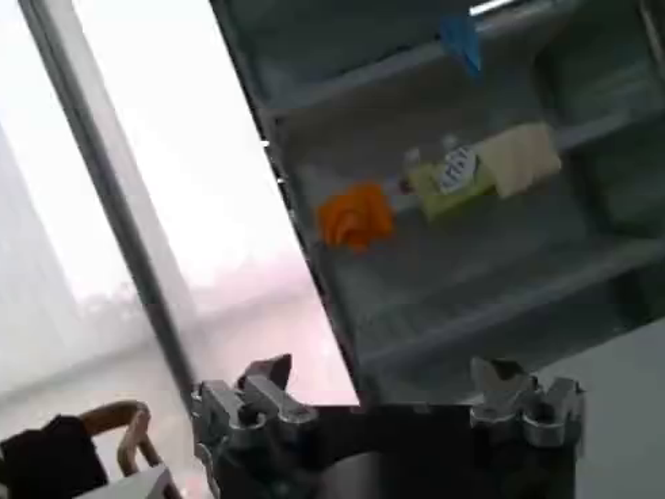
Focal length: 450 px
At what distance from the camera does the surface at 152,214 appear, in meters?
1.75

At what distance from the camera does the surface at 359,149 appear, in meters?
1.52

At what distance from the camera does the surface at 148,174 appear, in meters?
1.74

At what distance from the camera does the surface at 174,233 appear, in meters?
1.75

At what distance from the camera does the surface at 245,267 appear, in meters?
1.74

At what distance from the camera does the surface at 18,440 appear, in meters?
1.54

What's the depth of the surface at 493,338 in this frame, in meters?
1.51

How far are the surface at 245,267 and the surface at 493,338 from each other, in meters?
0.95

